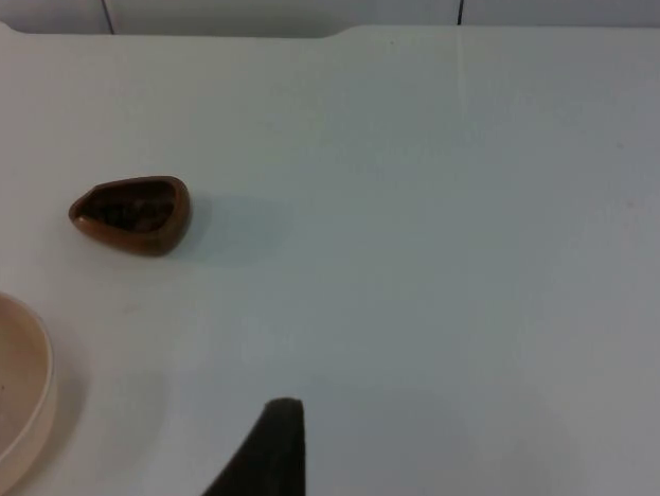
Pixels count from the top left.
What depth would a depth sensor at the camera report for the cup located at [131, 213]?
Roughly 0.538 meters.

What depth would a depth sensor at the camera report for the surface at [353, 282]?
Roughly 0.492 meters.

What depth would a depth sensor at the camera report for the bowl located at [15, 392]?
Roughly 0.432 meters.

What depth would a depth sensor at the camera report for the surface at [631, 260]?
Roughly 0.498 meters.

What depth would a depth sensor at the camera report for the surface at [39, 454]?
Roughly 0.405 meters.

